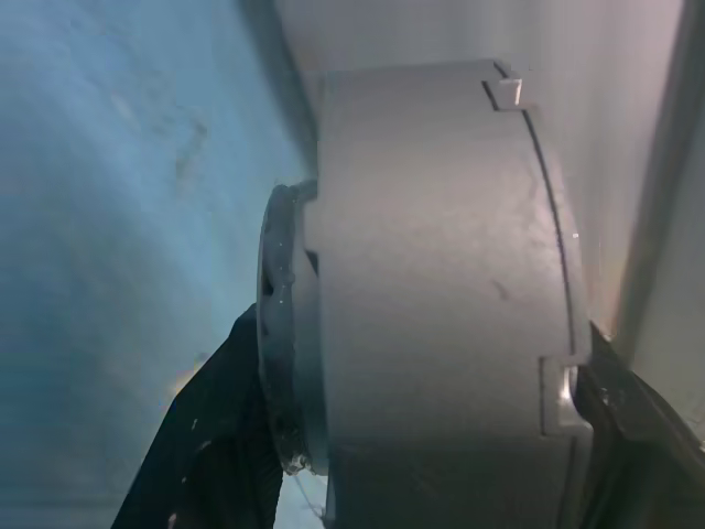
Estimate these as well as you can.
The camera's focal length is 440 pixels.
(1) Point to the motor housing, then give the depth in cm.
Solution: column 442, row 287, 6cm
